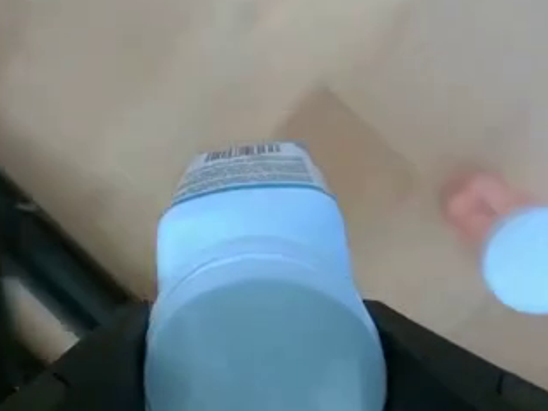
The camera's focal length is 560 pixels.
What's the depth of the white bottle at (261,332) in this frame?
about 8.4 centimetres
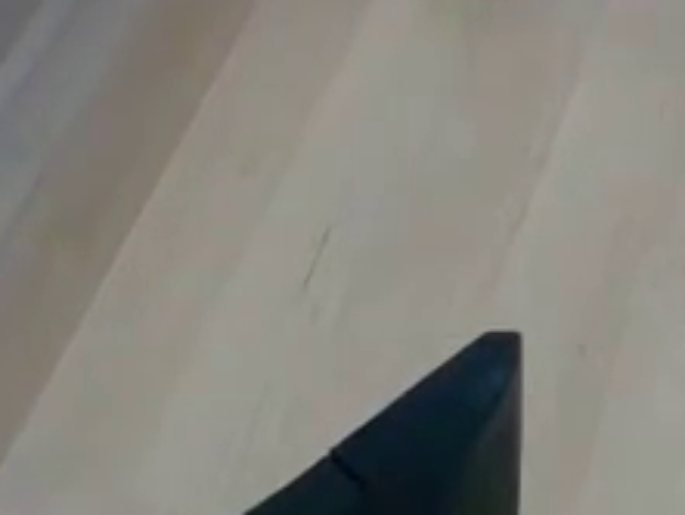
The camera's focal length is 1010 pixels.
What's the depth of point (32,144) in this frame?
about 43.4 centimetres
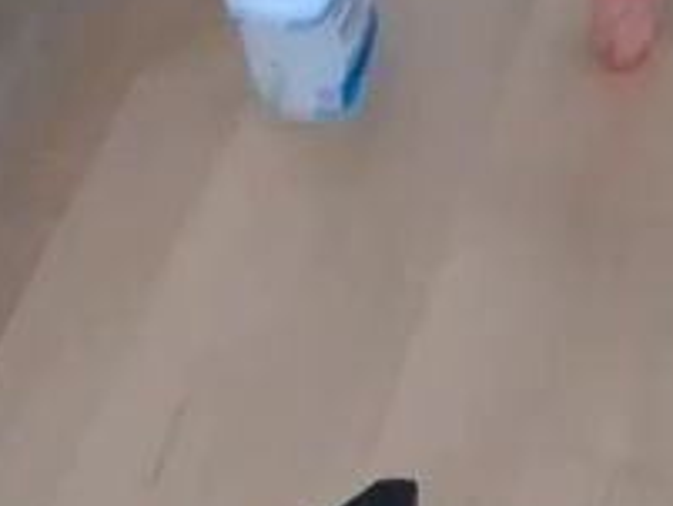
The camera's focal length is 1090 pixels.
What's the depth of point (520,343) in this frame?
about 35.3 centimetres
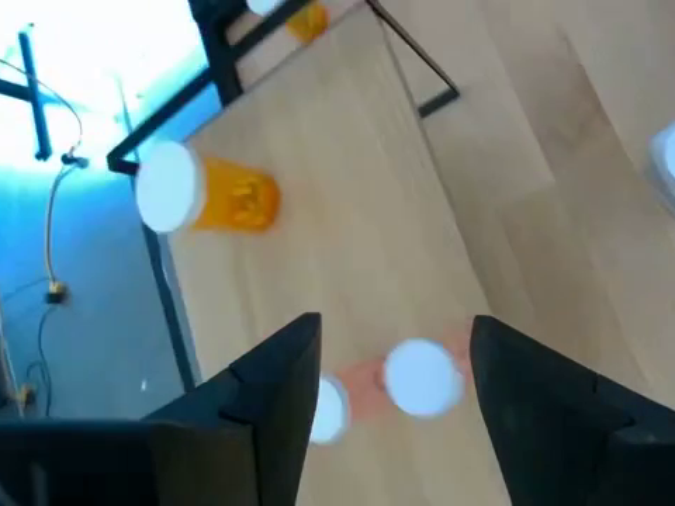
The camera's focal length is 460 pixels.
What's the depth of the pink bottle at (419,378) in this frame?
about 15.7 centimetres
